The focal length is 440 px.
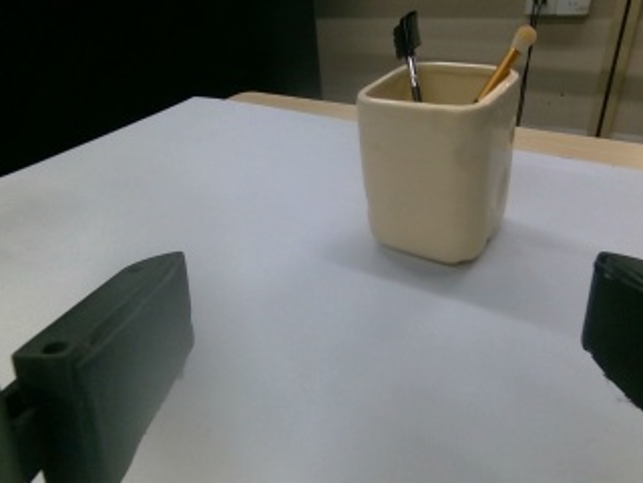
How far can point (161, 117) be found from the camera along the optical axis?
0.634m

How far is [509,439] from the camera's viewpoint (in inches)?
7.46

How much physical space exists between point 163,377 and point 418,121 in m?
0.195

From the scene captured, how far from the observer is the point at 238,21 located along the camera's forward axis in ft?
4.699

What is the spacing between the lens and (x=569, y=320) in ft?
0.776

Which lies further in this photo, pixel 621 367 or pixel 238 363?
pixel 238 363

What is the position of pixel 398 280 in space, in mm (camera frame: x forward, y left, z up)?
(286, -52, -26)

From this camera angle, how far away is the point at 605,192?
1.093ft

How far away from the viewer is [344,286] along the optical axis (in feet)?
0.950

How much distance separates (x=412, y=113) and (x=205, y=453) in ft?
0.660

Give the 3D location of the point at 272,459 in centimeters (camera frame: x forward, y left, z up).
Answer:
(20.1, 2.2, -10.0)

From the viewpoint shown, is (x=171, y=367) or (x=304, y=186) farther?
(x=304, y=186)

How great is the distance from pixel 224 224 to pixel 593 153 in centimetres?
37.1

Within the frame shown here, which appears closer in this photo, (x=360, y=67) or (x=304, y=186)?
(x=304, y=186)

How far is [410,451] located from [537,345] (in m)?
0.092

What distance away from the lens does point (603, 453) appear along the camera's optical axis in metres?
0.178

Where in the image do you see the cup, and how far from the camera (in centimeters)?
[437, 159], 24.0 centimeters

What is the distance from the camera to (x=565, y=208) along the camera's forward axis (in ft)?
1.060
